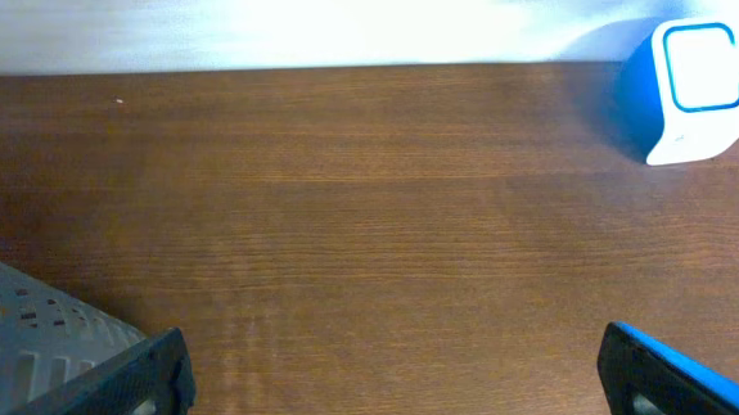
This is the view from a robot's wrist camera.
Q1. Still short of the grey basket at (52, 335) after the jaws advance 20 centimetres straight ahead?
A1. no

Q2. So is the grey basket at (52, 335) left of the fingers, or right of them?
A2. left

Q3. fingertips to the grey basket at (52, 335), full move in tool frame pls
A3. left by 18.2 centimetres, down by 8.7 centimetres, forward by 9.3 centimetres

